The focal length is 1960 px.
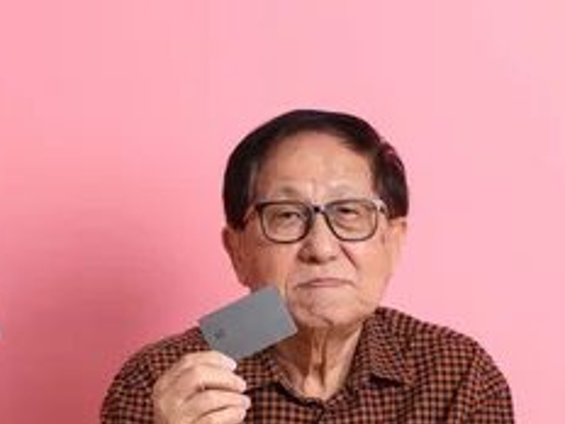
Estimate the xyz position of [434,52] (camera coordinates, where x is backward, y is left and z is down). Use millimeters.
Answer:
(-2916, -225, -236)

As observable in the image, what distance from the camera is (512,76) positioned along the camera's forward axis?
9.61ft

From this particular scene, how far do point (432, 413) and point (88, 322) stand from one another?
0.64 meters

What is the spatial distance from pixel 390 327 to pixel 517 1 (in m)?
0.61

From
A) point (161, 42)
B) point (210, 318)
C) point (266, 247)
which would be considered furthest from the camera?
point (161, 42)

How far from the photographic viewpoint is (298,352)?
251 cm

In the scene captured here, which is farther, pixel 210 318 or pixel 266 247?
pixel 266 247

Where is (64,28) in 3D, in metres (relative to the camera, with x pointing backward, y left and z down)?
(-2.86, 0.32, -0.27)

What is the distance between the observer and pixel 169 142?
2.89 meters

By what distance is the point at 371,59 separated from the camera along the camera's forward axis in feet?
9.54

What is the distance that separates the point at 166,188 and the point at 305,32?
31 centimetres

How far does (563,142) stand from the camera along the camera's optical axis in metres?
2.93

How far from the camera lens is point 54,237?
113 inches

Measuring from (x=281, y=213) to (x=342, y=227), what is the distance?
0.08 metres

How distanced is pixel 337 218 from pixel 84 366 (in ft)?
2.01

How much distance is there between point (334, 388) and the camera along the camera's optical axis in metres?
2.53

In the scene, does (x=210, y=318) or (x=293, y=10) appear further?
(x=293, y=10)

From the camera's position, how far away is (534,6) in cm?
293

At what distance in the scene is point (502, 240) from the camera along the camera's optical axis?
2.93 meters

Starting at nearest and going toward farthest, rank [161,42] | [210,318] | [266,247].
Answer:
[210,318]
[266,247]
[161,42]

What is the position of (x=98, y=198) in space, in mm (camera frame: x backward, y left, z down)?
(-2882, 269, -19)

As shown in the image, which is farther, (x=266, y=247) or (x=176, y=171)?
(x=176, y=171)

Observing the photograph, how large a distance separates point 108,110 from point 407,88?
0.44 metres
